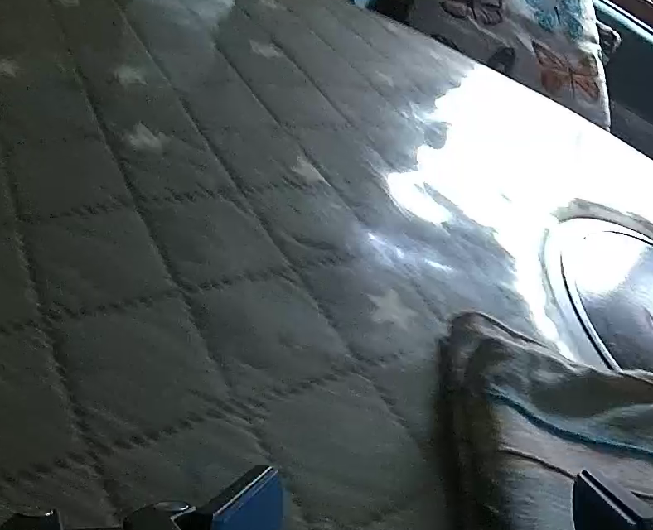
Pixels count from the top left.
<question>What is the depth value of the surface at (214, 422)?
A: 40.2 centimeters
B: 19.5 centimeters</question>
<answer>B: 19.5 centimeters</answer>
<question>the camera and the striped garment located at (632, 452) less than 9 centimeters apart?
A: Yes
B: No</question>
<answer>B: No</answer>
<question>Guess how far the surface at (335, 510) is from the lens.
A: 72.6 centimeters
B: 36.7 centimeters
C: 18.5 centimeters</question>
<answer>C: 18.5 centimeters</answer>
